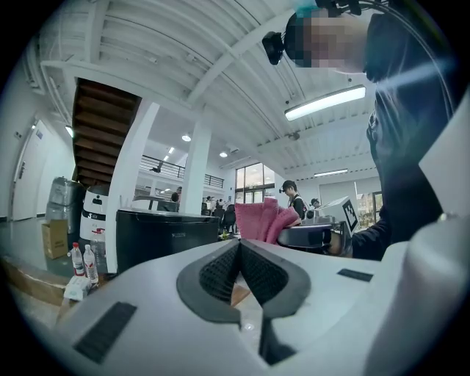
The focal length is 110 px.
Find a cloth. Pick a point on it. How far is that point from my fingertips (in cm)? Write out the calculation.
Where the fingertips would meet: pixel (244, 235), depth ~ 11.0 cm
Cloth: pixel (261, 221), depth ~ 15.8 cm
Ahead = object depth - fingertip depth = 15.8 - 11.0 = 4.8 cm
Right of the fingertips ~ 2.9 cm
Down from the fingertips ~ 0.1 cm
Straight-line distance = sqrt(ahead**2 + right**2 + down**2) = sqrt(4.8**2 + 2.9**2 + 0.1**2) = 5.6 cm
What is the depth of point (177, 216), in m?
0.39
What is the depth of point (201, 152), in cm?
149.8
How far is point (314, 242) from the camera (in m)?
0.13
